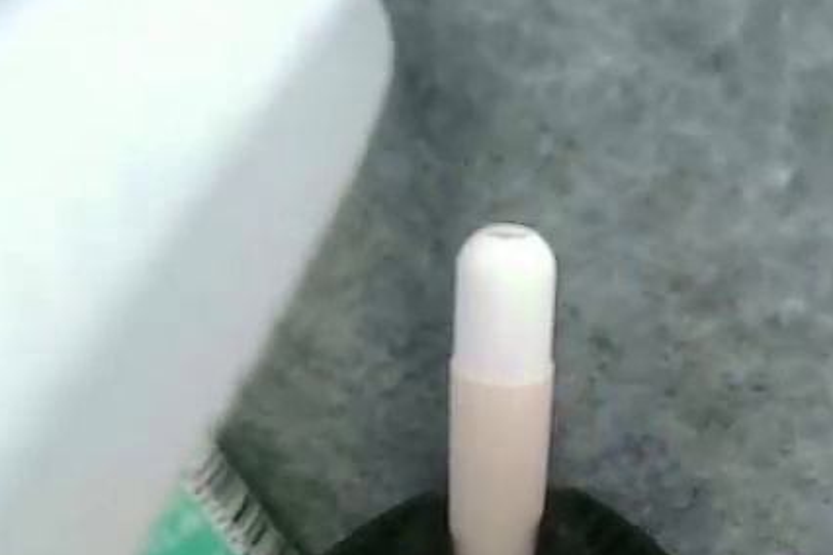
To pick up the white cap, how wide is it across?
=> 0.011 meters
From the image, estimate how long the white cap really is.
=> 0.018 meters
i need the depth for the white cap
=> 0.101 meters
